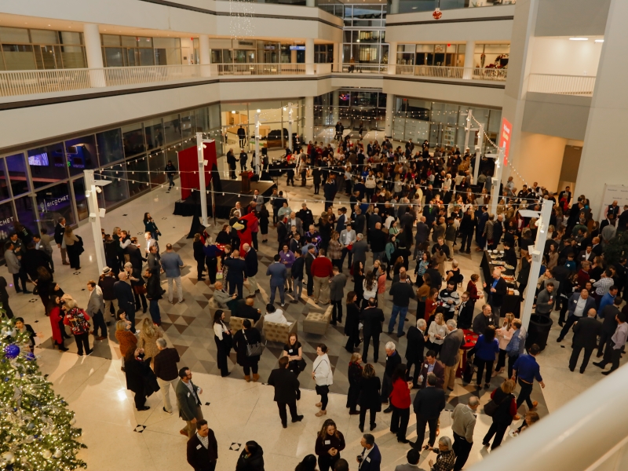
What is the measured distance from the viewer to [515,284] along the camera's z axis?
10.5 meters

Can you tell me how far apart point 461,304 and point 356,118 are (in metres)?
30.5

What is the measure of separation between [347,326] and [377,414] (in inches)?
72.2

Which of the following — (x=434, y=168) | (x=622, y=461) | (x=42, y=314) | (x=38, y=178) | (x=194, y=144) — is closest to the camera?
(x=622, y=461)

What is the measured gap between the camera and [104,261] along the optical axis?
10874mm

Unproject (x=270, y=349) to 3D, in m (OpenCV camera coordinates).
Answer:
(-0.84, 2.21, 9.41)

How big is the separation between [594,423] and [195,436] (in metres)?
6.00

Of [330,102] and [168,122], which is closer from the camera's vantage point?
[168,122]

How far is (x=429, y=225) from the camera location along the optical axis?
14.2 meters

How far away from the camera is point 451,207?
1520cm

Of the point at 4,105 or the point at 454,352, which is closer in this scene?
the point at 454,352

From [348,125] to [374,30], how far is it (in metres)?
7.15

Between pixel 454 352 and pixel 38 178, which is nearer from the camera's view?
pixel 454 352

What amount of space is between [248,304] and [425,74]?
23.4 m

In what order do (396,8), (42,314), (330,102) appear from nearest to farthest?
1. (42,314)
2. (396,8)
3. (330,102)

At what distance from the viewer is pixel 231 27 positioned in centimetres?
2358

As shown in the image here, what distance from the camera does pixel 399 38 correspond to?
2901 centimetres

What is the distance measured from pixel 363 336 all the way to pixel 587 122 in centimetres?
1166

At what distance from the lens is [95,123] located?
50.3 ft

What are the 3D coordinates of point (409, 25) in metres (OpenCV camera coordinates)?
(5.53, -12.16, 28.05)

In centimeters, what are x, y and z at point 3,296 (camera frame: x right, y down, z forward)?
(-611, 120, 967)

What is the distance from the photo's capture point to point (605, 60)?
14840mm

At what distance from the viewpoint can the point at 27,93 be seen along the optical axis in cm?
1302
